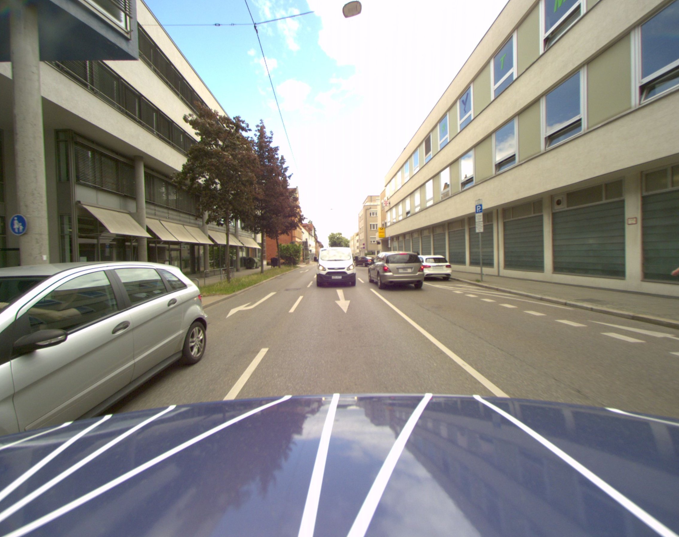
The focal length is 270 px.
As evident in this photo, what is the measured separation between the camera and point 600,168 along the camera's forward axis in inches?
344

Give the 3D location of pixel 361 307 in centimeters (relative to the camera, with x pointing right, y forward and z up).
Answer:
(70, 880, -123)

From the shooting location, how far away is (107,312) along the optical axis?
2796 millimetres

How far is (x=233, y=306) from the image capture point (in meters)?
9.93

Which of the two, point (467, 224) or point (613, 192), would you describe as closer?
point (613, 192)

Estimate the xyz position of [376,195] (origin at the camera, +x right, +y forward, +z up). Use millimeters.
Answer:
(7959, 57662, 15618)

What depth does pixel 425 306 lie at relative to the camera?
8.72 m

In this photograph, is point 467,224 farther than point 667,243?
Yes

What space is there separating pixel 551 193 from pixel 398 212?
1011 inches

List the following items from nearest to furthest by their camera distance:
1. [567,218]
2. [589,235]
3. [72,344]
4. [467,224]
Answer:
[72,344]
[589,235]
[567,218]
[467,224]

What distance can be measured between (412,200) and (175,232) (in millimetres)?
22619

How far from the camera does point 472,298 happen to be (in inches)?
395

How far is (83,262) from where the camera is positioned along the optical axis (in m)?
11.5

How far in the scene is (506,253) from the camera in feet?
50.3

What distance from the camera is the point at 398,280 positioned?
35.8 ft

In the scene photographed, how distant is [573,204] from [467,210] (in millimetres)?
6668

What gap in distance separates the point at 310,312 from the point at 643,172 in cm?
1073

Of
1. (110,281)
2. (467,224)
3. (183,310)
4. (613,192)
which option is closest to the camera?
(110,281)

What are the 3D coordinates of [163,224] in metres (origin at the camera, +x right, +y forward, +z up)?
(-10.74, 16.47, 2.70)

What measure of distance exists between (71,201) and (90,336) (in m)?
12.3

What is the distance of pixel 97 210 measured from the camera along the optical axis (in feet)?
39.2

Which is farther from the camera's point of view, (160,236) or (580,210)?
(160,236)

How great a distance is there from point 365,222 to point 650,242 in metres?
50.0
